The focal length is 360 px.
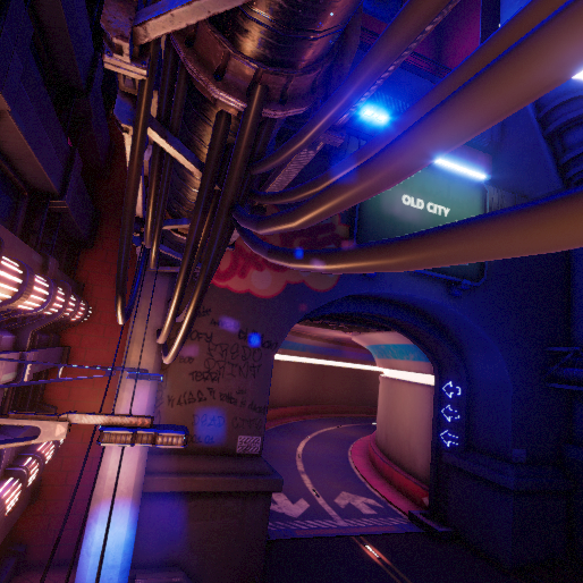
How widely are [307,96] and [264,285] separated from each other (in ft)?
37.3

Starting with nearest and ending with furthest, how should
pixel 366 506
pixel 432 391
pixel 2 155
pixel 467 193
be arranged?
pixel 2 155 → pixel 467 193 → pixel 366 506 → pixel 432 391

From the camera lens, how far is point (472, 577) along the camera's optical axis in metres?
16.4

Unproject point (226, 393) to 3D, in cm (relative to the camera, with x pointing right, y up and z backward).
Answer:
(-251, -385, -1373)

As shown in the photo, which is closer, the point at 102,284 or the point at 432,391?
the point at 102,284

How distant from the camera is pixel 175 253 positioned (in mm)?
9152

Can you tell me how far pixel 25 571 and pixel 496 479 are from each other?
66.5 feet

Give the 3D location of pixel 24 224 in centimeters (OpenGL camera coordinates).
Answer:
(-656, 166, -868)

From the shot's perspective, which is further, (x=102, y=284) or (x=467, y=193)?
(x=467, y=193)

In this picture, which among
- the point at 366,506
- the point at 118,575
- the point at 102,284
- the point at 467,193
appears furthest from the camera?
the point at 366,506

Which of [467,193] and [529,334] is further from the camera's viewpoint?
[529,334]

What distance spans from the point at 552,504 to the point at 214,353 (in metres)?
18.8

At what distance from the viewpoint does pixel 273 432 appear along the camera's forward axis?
132ft

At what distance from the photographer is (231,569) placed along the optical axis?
41.6ft

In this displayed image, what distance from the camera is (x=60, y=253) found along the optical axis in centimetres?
1303

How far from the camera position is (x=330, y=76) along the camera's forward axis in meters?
3.68

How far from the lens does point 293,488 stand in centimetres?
2419

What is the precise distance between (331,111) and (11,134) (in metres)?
6.98

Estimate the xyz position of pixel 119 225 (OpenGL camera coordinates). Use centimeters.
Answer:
(-718, 277, -1485)

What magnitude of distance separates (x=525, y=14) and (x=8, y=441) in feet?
12.9

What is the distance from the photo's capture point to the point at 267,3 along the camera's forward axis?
8.51 ft

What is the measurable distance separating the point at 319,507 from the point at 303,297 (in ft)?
46.2

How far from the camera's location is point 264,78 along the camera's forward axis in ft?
10.6
